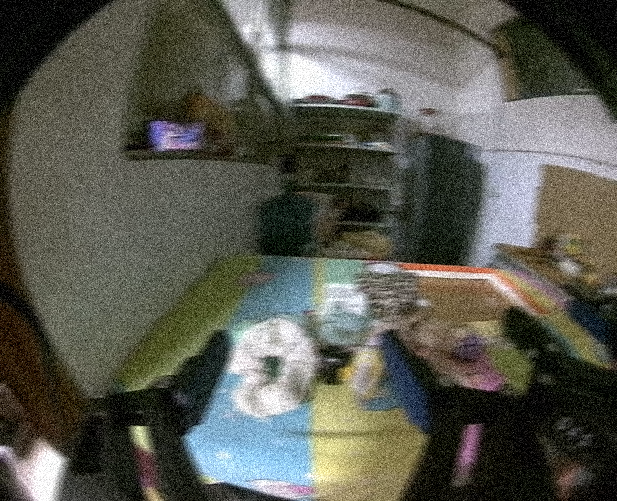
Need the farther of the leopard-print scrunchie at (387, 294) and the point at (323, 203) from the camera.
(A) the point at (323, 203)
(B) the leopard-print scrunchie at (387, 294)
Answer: A
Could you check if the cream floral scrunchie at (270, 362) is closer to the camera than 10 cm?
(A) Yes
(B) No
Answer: B
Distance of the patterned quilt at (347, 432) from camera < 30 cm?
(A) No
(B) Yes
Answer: B
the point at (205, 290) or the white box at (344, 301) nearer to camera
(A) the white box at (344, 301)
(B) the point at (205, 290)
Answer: A
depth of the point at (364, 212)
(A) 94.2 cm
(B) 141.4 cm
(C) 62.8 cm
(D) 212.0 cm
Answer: D
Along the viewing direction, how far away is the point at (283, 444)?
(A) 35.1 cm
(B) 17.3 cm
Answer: B
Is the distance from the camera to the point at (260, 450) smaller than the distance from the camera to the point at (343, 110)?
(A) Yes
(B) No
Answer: A
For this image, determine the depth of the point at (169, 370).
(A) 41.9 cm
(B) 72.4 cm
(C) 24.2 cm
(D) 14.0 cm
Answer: C
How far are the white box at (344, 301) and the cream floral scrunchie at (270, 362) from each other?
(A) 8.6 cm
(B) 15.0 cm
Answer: B
